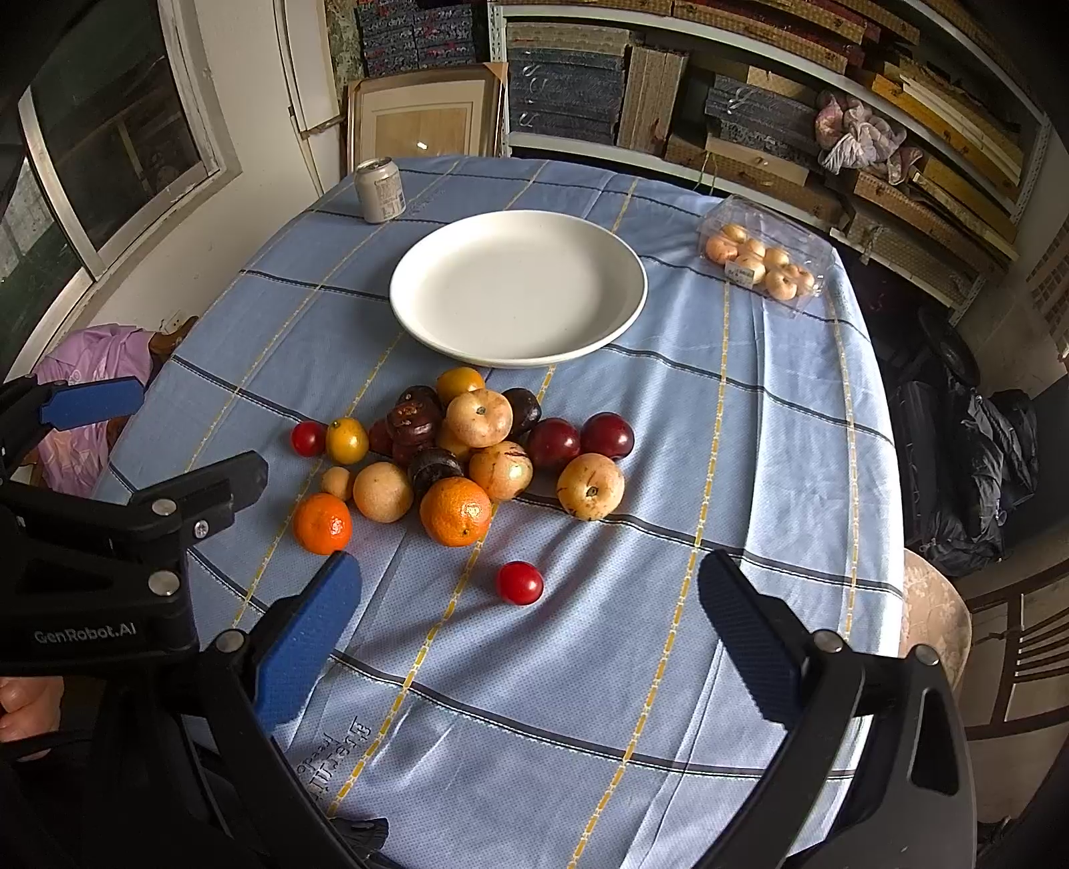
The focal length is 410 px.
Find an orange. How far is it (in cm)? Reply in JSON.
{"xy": [454, 508], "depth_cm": 25.3}
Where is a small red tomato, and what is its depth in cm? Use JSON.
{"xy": [518, 580], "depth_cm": 25.0}
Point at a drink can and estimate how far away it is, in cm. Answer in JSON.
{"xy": [380, 191], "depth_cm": 45.8}
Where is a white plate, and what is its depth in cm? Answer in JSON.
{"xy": [499, 288], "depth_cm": 41.0}
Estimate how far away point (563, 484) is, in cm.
27.7
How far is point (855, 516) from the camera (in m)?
0.276
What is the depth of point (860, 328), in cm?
39.5
